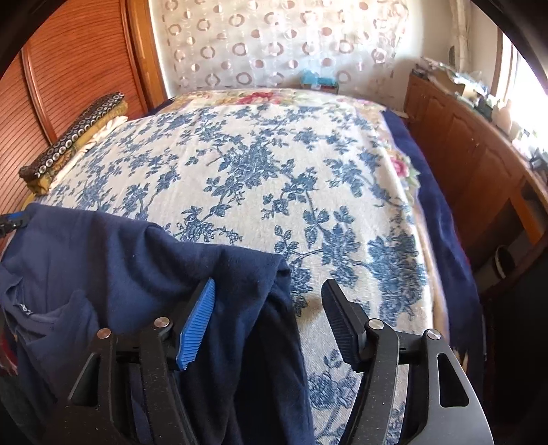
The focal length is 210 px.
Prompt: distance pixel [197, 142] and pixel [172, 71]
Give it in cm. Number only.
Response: 223.8

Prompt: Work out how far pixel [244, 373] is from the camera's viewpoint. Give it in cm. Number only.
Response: 9.2

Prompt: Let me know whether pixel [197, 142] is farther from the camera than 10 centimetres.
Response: yes

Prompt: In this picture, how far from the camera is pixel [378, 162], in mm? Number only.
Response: 205

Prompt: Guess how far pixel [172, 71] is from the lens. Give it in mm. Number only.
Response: 1600

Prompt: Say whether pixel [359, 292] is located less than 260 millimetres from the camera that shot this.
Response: yes

